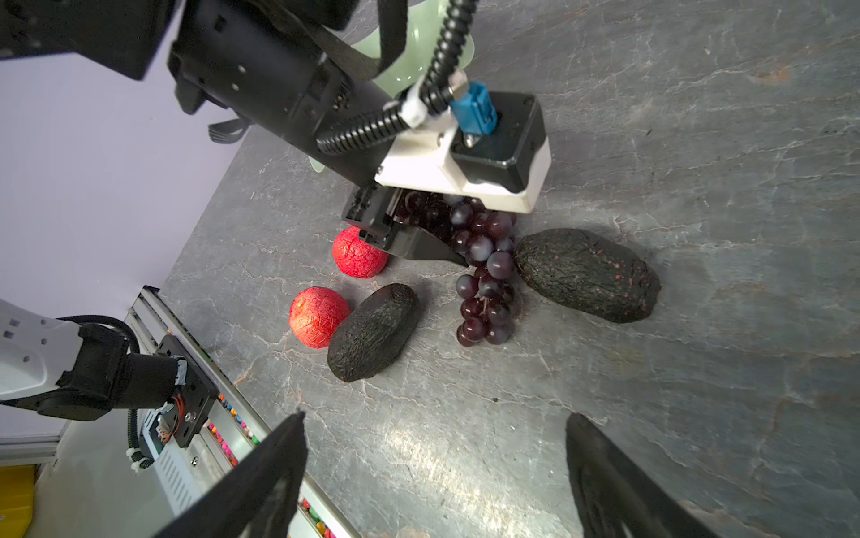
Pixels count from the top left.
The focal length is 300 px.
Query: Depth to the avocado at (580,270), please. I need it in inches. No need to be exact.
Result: Roughly 7 in.
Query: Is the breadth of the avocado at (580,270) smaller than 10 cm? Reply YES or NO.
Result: YES.
